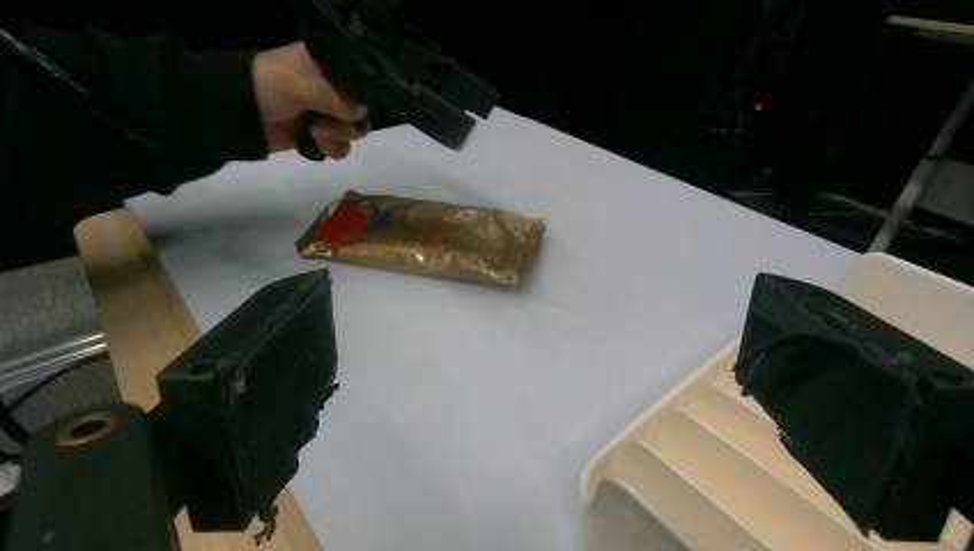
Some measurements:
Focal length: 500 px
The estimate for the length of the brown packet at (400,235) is 19.1 cm.
